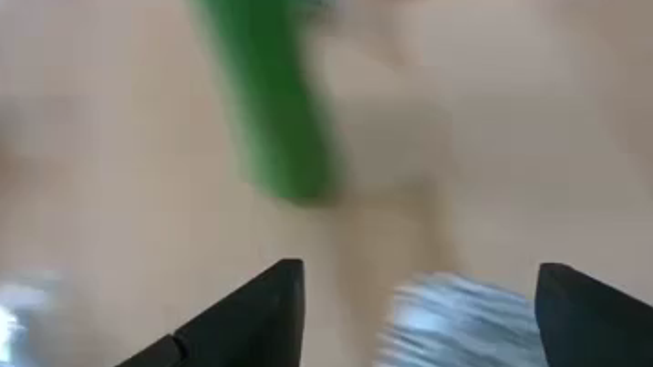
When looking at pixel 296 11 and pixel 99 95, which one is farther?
pixel 99 95

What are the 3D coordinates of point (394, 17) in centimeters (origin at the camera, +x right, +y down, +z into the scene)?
(2.3, -5.4, 19.3)

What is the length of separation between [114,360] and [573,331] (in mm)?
98

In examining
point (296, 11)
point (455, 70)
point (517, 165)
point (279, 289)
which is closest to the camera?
point (279, 289)

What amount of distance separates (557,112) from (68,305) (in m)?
0.135

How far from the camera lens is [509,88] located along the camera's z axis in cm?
16.8

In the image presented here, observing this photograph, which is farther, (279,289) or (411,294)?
(411,294)

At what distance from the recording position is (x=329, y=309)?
13.4 centimetres

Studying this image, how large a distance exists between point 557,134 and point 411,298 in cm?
6.3

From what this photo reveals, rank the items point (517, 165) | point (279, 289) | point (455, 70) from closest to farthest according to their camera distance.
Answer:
point (279, 289) → point (517, 165) → point (455, 70)

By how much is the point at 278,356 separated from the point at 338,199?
0.068 m

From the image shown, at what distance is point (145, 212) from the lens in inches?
6.20

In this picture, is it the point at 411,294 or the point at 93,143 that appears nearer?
the point at 411,294

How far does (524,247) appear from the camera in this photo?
0.137m

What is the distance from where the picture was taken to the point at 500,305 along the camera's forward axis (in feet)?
0.411

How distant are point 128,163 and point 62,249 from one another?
2.9 centimetres

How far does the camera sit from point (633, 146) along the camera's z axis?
0.150 meters

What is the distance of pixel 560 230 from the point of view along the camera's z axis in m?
0.138

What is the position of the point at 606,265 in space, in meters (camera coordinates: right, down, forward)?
(0.065, 0.019, 0.131)

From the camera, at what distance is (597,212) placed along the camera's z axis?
14.0cm

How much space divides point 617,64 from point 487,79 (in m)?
0.039

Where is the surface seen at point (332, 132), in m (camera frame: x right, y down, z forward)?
(0.002, -0.014, 0.166)

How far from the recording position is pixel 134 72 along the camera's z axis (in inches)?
7.55
